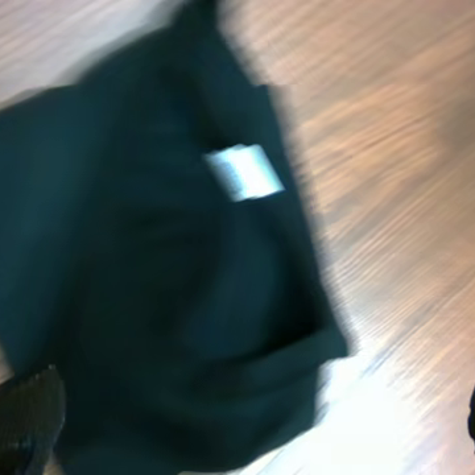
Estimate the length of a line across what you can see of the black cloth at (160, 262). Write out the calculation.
Physical size ≈ 20.6 cm
Edge pixels: (1, 345), (297, 191)
Size in the image = sqrt((297 - 1)^2 + (345 - 191)^2) = 334 px
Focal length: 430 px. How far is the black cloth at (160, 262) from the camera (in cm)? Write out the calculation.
Distance = focal length * physical size / size in the image = 430 * 20.6 / 334 = 26.5 cm
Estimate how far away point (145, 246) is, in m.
0.265
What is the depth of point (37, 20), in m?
0.236
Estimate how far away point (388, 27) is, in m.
0.286
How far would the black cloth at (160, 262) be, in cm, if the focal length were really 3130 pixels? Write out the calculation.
Distance = focal length * physical size / size in the image = 3130 * 20.6 / 334 = 193.0 cm
